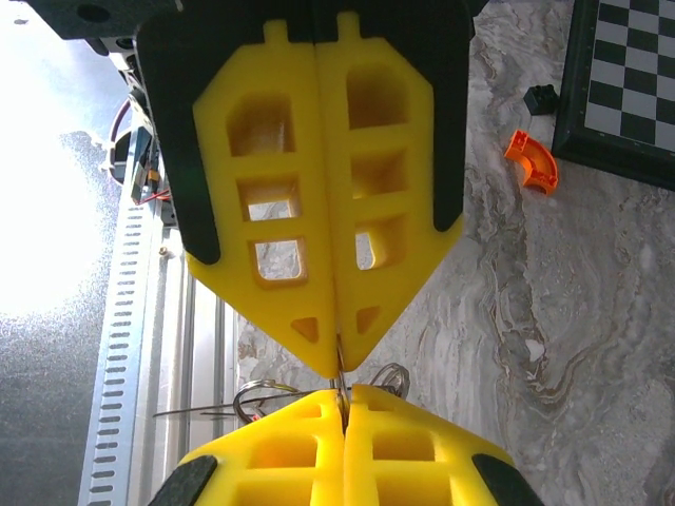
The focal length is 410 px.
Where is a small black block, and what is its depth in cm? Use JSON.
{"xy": [539, 99], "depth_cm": 52.4}
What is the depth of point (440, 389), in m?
0.387
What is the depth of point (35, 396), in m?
0.373
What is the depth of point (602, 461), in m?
0.365
